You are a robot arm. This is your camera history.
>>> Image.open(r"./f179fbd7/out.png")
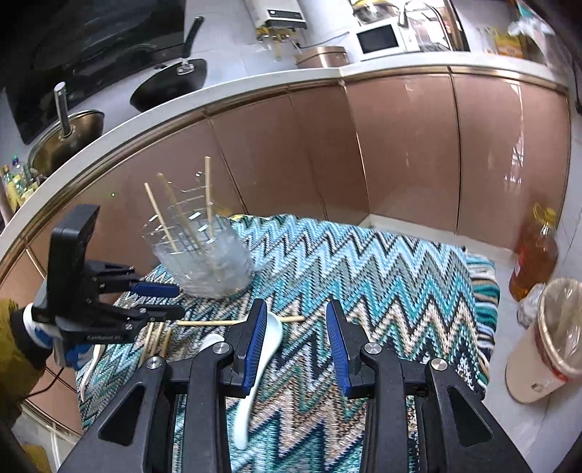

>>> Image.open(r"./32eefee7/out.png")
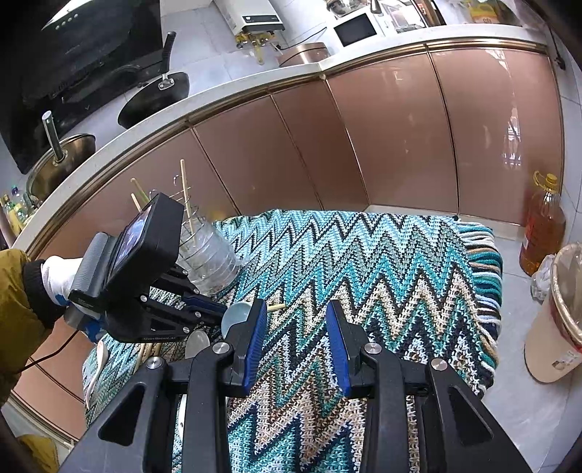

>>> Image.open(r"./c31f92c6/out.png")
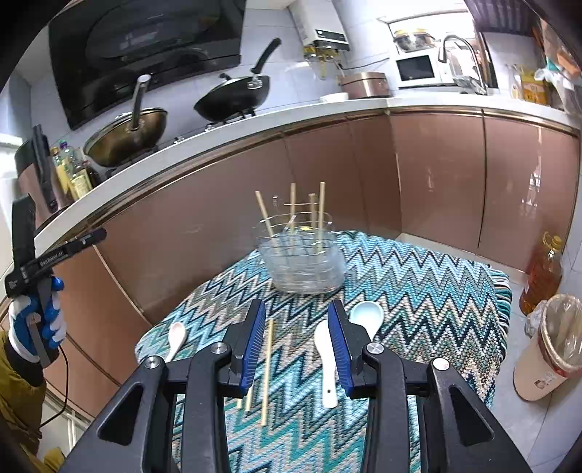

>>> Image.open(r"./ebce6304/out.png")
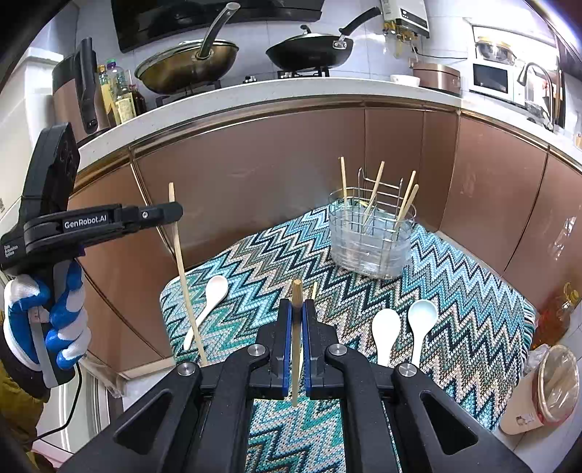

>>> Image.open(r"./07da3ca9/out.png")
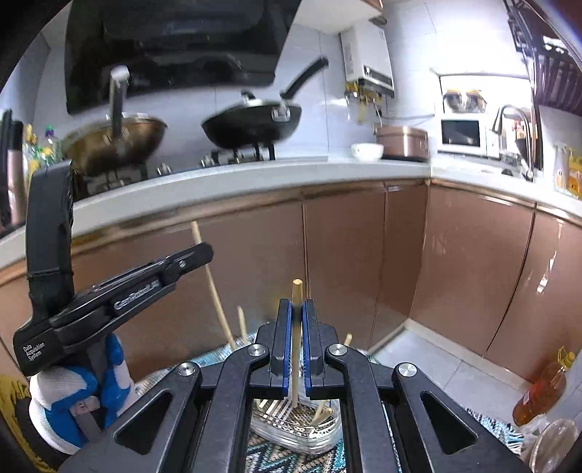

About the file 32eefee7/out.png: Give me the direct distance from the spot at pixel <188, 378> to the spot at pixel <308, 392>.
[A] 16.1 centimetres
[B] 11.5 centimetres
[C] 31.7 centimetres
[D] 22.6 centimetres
[B] 11.5 centimetres
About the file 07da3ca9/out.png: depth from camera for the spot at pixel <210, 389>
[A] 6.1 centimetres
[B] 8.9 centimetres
[A] 6.1 centimetres
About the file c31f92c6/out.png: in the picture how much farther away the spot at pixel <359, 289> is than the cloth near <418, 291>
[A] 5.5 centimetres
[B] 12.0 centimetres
[A] 5.5 centimetres
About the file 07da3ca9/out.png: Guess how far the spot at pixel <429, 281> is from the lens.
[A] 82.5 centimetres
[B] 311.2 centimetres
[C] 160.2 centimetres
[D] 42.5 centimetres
[A] 82.5 centimetres
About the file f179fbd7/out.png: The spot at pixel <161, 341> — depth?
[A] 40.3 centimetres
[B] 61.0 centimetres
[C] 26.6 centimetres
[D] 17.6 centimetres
[C] 26.6 centimetres
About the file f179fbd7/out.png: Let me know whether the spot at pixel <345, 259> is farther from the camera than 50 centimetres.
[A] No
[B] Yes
[A] No
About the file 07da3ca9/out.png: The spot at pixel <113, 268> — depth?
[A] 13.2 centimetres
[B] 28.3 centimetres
[B] 28.3 centimetres
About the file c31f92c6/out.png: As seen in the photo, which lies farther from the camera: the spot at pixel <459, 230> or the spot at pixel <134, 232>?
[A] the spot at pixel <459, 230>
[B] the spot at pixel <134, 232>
[A] the spot at pixel <459, 230>
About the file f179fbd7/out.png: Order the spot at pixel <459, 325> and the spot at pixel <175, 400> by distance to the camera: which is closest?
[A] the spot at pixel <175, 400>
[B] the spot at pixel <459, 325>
[A] the spot at pixel <175, 400>
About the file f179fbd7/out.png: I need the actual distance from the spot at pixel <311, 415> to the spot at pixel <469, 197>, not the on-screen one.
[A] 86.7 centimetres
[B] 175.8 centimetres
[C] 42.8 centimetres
[A] 86.7 centimetres
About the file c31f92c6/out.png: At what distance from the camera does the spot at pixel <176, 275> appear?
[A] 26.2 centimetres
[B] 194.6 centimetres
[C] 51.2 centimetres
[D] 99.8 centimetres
[C] 51.2 centimetres
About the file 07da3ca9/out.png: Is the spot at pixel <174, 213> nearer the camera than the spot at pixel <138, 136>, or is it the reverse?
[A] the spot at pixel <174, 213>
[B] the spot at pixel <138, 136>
[A] the spot at pixel <174, 213>
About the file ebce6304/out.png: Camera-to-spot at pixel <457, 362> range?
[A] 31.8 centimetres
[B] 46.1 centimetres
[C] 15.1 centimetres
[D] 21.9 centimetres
[D] 21.9 centimetres
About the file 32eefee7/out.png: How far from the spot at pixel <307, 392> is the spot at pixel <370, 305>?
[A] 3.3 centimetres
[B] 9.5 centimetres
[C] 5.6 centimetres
[B] 9.5 centimetres
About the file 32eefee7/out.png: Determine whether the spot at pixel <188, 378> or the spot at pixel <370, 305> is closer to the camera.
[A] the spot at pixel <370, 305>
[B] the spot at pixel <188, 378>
[B] the spot at pixel <188, 378>
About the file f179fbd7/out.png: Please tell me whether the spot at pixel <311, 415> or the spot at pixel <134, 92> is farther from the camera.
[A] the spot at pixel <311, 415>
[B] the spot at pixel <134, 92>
[B] the spot at pixel <134, 92>
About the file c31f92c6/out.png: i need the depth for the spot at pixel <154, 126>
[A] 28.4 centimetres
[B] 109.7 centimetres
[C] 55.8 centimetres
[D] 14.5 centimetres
[C] 55.8 centimetres
